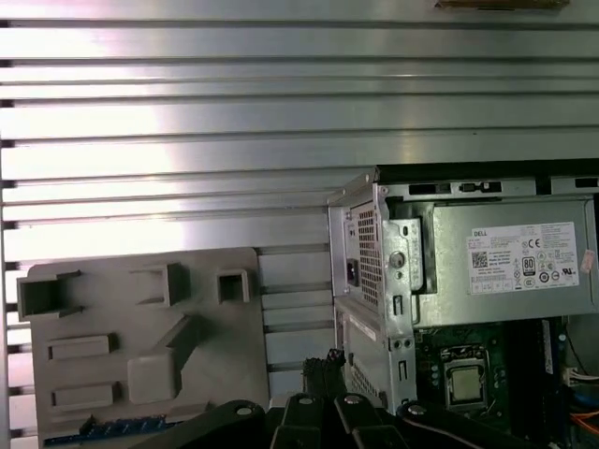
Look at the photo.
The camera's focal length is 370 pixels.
How far is the metal table at [188, 104] from where the picture was taken? 37.8 cm
What's the camera's distance to the spot at pixel [85, 410]? 34.9 cm
What's the distance from my viewpoint to the spot at pixel [318, 266]? 38.5 cm
